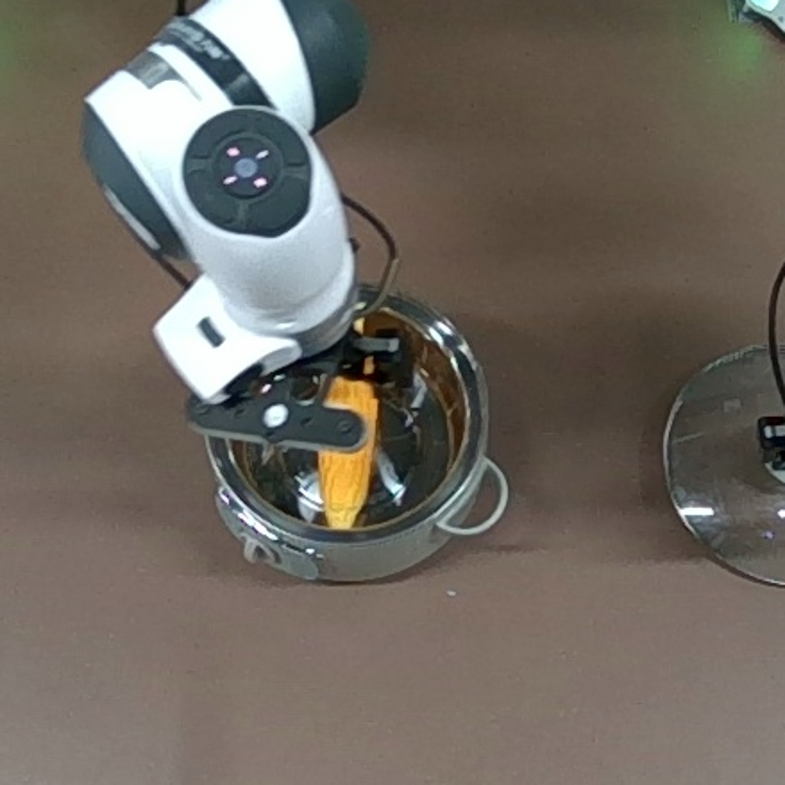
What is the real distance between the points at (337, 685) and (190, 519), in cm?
20.6
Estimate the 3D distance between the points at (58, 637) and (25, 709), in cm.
6.7
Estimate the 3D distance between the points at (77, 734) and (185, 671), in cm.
10.7
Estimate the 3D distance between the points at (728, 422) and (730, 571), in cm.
14.3
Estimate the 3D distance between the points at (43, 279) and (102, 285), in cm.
6.0
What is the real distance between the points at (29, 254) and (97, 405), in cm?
18.3
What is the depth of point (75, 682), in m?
1.05
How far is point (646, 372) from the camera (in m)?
1.14
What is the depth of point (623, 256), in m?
1.18
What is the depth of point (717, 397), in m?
1.12
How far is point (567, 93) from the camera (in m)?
1.25
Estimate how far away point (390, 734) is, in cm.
102.6
